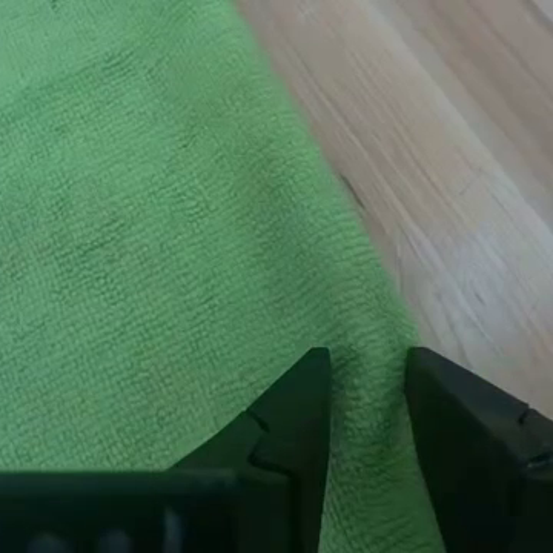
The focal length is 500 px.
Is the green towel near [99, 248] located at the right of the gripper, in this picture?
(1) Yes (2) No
2
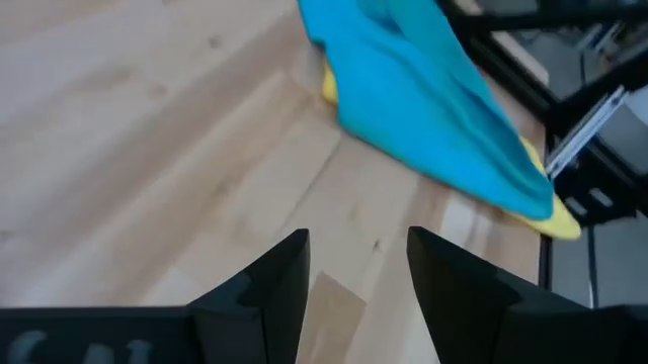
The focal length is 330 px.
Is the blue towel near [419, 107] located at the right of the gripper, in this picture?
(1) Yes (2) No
1
